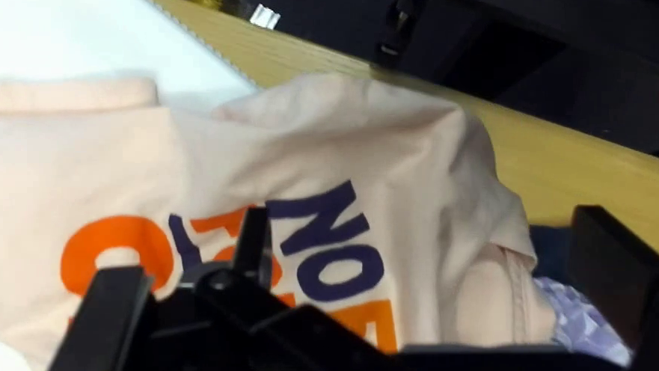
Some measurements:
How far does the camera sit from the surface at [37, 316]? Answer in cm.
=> around 26.7 cm
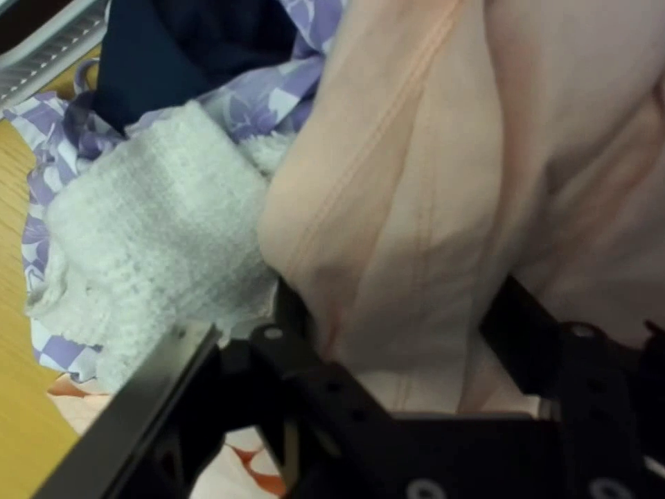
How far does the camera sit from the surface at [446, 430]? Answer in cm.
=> around 9.3 cm
